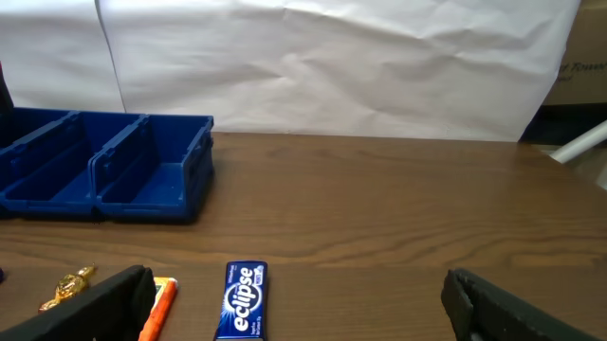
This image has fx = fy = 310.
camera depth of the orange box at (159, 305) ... 0.090 meters
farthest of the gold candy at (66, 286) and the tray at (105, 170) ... the tray
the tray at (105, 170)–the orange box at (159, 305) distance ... 0.317 meters
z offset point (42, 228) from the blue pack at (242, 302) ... 0.092 meters
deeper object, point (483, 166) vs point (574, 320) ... point (483, 166)
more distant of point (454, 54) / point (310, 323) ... point (454, 54)
